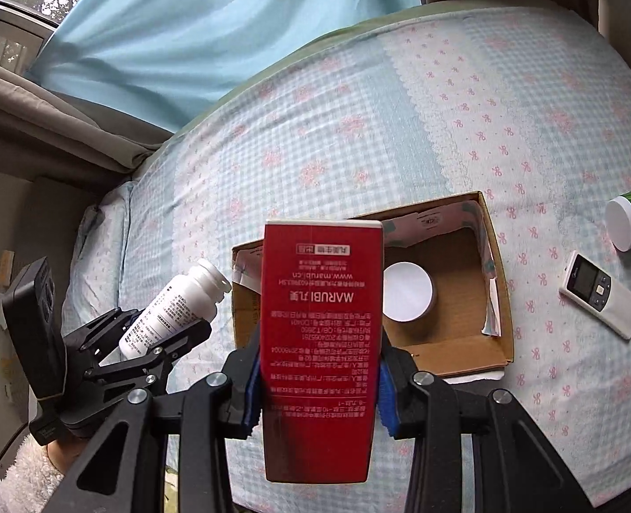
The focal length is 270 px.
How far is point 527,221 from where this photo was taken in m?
0.27

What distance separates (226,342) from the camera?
455 millimetres

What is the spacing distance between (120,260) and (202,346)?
50.2cm

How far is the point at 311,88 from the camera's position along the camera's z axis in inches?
18.85

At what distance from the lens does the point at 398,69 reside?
0.39 metres

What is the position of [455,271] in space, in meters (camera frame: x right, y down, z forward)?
(0.173, 0.018, 0.302)

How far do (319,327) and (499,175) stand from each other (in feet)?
1.12

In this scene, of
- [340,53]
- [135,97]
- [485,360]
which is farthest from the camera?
[135,97]

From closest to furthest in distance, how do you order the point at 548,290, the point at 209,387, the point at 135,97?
the point at 209,387 → the point at 548,290 → the point at 135,97

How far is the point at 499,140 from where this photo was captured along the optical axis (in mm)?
293

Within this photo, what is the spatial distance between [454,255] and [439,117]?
0.709ft

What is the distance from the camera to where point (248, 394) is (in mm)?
74

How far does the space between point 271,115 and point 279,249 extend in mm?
521

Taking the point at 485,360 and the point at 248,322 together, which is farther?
the point at 248,322

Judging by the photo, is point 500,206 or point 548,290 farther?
point 500,206

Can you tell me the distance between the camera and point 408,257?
33.4cm

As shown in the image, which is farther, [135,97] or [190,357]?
[135,97]

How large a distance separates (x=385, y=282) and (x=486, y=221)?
135mm

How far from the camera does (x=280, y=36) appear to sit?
646 millimetres

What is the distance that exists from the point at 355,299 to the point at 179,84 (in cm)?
106.9

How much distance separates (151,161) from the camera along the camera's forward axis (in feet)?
2.49

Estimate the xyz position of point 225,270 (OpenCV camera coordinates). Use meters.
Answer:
(-0.168, 0.026, 0.489)

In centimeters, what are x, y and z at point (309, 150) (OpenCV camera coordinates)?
(-1.0, -18.5, 44.9)
